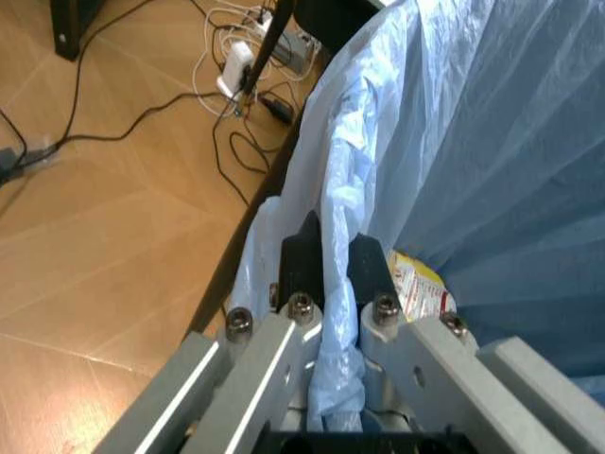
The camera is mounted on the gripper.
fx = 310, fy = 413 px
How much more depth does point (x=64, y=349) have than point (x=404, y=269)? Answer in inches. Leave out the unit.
17.2
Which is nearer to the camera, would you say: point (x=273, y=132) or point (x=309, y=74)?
point (x=273, y=132)
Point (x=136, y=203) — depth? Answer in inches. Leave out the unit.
34.6
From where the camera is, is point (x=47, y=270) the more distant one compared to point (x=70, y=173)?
No.
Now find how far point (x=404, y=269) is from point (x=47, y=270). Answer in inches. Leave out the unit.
32.6
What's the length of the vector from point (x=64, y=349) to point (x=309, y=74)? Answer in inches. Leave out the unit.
51.5
